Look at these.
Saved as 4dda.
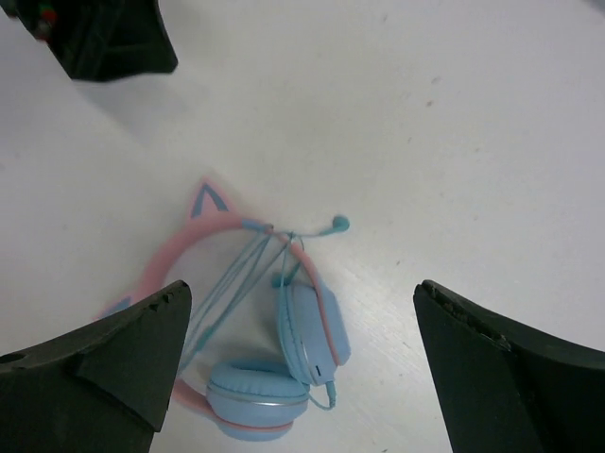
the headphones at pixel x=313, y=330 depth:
30.9 centimetres
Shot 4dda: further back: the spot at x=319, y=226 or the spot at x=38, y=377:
the spot at x=319, y=226
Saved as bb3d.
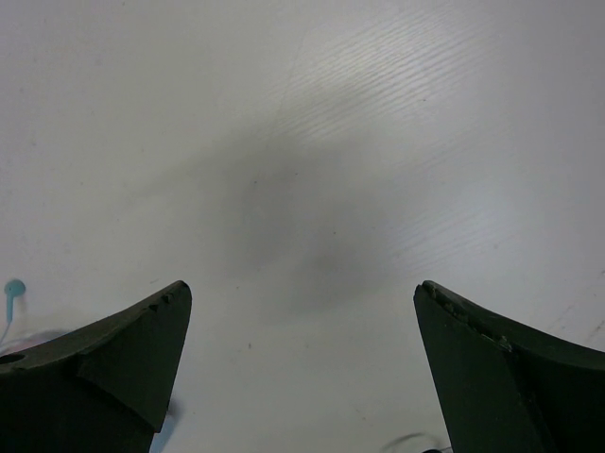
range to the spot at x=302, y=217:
29.8 centimetres
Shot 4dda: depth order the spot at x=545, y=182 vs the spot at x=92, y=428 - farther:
the spot at x=545, y=182
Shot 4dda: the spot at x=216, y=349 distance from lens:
36.3 centimetres
